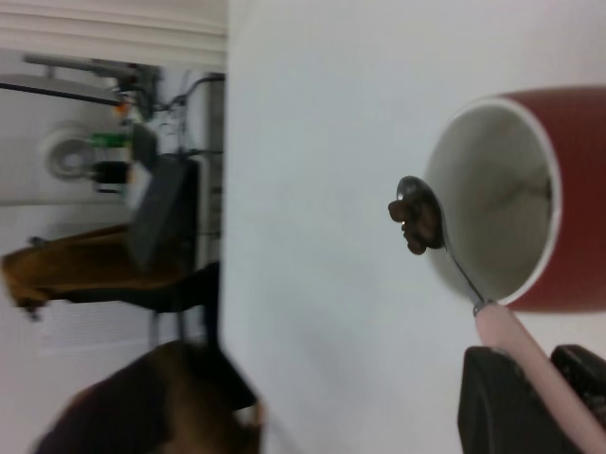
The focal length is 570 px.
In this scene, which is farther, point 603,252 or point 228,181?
point 228,181

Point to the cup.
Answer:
(530, 202)

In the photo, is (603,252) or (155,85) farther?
(155,85)

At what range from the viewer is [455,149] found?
0.787 feet

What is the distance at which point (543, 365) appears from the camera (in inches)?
4.66

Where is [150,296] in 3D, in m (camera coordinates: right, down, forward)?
(-0.345, 0.151, 1.346)

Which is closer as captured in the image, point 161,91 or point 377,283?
point 377,283

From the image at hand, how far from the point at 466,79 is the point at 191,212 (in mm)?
972

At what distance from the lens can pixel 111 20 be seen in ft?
2.386

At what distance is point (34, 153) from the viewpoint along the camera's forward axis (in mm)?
2689

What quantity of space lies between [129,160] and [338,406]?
193.6 cm

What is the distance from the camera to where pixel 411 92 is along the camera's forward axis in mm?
409

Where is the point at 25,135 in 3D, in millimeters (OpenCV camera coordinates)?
(-1247, -441, 2658)

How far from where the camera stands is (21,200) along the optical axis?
2.718 m

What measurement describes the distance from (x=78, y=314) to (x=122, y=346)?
258 mm

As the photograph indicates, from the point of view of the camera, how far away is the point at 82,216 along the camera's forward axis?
9.212 feet

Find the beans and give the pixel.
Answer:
[416, 226]

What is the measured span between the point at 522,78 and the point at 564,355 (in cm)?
23.6

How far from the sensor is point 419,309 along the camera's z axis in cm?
40.7
